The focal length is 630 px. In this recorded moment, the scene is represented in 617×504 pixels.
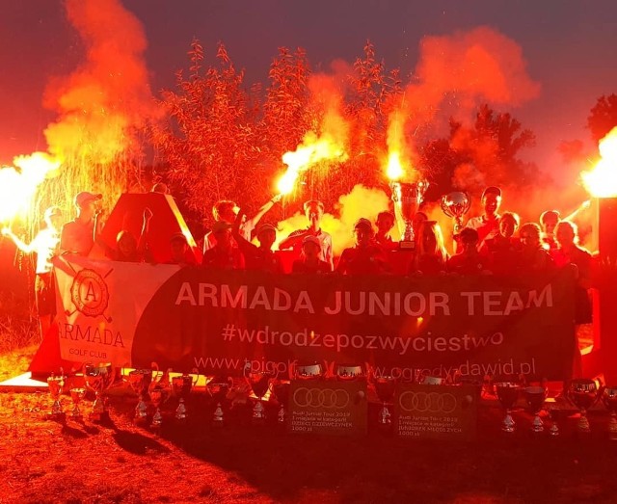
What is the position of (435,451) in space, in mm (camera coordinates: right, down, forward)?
(1157, 1822, 5723)

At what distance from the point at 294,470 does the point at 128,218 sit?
509cm

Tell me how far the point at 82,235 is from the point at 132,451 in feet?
11.3

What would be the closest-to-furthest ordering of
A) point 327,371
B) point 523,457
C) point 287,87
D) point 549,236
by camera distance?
point 523,457 < point 327,371 < point 549,236 < point 287,87

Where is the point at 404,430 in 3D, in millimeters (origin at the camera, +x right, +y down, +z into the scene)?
(902, 1678, 5898)

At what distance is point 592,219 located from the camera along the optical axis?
7801 mm

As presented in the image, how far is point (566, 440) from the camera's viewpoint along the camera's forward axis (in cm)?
604

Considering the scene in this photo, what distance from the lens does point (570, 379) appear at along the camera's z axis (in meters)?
6.47

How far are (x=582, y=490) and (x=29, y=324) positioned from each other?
39.4ft

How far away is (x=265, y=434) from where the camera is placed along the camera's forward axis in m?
6.23

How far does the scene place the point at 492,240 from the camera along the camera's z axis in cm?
761

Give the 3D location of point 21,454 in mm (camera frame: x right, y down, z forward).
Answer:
(-2607, 1840, 5699)

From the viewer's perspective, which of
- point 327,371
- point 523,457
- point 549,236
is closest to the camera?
point 523,457

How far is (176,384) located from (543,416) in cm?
404

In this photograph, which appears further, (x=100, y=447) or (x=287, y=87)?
(x=287, y=87)

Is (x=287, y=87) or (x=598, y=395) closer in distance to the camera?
(x=598, y=395)

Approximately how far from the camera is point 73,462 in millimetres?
5473

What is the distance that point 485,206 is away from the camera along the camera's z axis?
871cm

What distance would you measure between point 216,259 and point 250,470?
2.86 m

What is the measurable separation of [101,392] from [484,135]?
24571 mm

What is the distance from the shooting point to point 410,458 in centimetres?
555

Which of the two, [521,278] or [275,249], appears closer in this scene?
[521,278]

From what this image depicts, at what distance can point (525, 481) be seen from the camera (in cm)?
501
